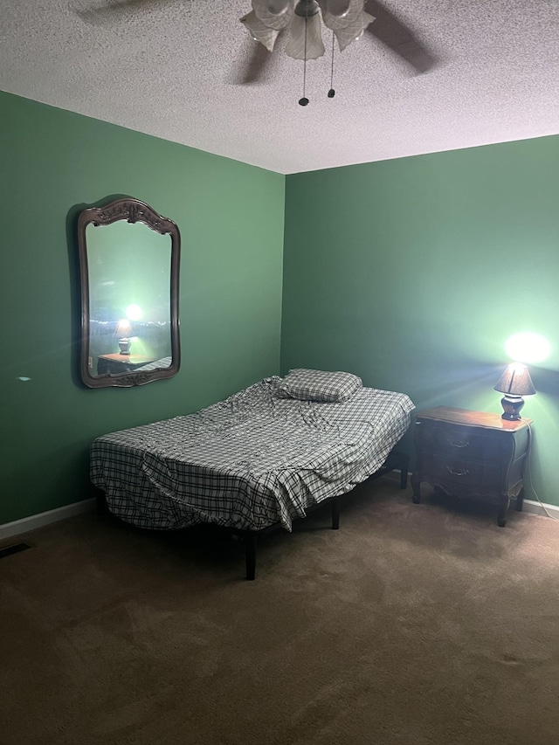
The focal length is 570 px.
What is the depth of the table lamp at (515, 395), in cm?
356.2
